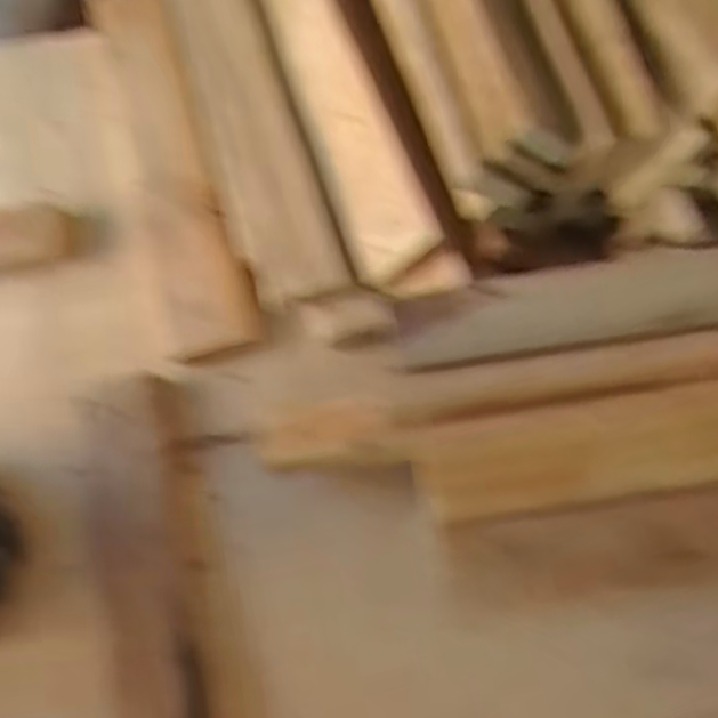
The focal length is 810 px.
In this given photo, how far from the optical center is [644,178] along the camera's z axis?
526 mm

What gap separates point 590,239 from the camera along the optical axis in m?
0.57

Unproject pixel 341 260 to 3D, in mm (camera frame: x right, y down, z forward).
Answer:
(-11, -66, 564)

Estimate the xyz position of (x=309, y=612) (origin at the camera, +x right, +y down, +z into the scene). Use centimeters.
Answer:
(-3.0, 15.5, 48.1)

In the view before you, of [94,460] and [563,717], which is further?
[94,460]

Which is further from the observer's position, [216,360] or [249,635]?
[216,360]

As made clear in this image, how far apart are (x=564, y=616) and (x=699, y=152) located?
0.983 feet

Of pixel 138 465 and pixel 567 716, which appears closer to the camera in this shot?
pixel 567 716

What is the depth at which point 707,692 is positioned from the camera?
446 mm

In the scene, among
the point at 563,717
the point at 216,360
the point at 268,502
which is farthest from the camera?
the point at 216,360

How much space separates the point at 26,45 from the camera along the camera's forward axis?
0.69 metres

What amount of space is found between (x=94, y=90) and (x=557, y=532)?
0.48 metres

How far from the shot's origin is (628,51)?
554 millimetres

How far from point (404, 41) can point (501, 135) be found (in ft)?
0.48

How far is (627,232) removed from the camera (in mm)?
548

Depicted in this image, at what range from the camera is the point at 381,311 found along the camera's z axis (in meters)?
0.55

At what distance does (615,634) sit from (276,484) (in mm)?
224

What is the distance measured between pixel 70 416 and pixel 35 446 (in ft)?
0.10

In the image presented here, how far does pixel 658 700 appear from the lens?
44.5cm

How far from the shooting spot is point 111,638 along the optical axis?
0.47 m

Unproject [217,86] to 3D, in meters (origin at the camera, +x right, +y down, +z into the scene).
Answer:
(-0.097, -0.186, 0.582)

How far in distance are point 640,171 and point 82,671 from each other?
18.19 inches

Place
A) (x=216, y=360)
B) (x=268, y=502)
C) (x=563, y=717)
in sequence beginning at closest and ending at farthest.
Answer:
(x=563, y=717) → (x=268, y=502) → (x=216, y=360)
